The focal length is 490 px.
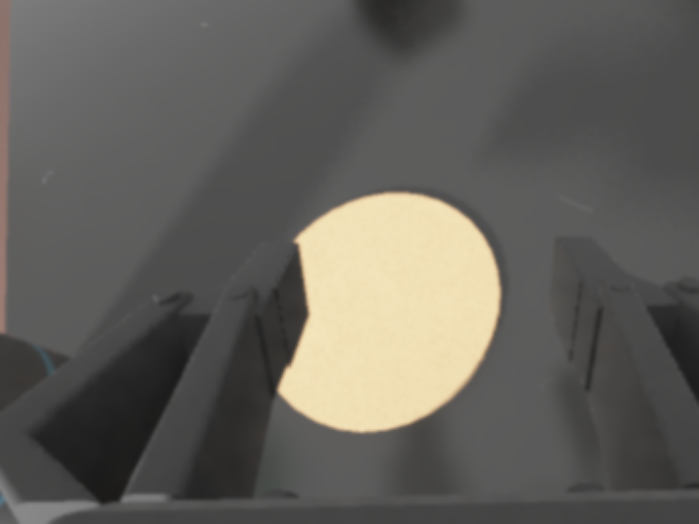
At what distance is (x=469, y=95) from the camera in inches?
9.61

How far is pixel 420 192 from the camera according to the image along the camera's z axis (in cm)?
22.7

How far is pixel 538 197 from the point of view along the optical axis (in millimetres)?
202

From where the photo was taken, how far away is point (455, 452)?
170 mm

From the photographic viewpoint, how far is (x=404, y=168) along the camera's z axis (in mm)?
237

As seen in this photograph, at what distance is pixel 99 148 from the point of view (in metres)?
0.334

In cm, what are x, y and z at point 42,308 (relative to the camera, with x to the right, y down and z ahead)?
(-15.2, 2.3, 28.1)

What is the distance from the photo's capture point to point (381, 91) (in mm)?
269

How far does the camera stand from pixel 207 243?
0.857ft

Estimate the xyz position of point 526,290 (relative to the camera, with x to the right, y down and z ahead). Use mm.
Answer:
(70, 11, 186)

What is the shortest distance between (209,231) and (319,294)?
0.263 ft

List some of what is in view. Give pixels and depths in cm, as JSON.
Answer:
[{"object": "coaster", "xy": [390, 312], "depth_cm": 20.0}]
